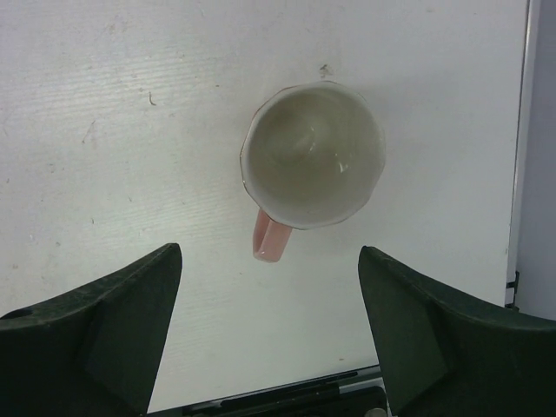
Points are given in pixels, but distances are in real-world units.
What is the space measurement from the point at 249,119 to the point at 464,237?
24.7 centimetres

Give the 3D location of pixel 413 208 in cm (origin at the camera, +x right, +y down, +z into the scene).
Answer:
(13.0, 0.1, 33.2)

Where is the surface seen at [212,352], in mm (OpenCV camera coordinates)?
(-68, 149, 349)

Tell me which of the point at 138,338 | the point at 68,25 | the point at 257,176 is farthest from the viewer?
the point at 68,25

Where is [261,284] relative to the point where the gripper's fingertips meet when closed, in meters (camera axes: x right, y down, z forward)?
(-0.015, 0.057, 0.184)

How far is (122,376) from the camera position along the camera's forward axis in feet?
0.297

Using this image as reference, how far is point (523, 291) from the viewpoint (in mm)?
383

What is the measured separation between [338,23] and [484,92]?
0.488 feet

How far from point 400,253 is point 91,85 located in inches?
12.31

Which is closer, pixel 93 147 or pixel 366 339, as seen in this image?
pixel 93 147

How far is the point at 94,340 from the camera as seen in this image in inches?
2.99

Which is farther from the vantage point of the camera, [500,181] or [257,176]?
[500,181]

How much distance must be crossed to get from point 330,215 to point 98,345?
148mm

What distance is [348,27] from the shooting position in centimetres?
27.5

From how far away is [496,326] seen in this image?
6.0 centimetres

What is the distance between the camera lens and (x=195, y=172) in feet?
0.958

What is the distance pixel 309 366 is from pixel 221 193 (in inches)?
8.47

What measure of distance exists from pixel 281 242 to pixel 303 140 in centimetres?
11.5

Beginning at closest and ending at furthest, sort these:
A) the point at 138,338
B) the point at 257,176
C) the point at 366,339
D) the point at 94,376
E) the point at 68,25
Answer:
the point at 94,376 → the point at 138,338 → the point at 257,176 → the point at 68,25 → the point at 366,339

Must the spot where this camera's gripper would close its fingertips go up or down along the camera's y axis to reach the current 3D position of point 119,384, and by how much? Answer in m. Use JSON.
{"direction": "down", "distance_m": 0.028}

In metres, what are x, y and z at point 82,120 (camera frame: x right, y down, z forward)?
(-0.156, -0.068, 0.268)

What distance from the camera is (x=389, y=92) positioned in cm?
29.5

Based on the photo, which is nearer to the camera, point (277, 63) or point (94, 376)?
point (94, 376)

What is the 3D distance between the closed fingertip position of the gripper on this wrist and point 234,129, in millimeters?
163

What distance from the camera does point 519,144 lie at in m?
0.328

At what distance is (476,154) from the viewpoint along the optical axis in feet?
1.065

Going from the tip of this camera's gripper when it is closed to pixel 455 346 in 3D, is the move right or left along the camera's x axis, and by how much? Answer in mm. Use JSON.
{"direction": "right", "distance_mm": 39}
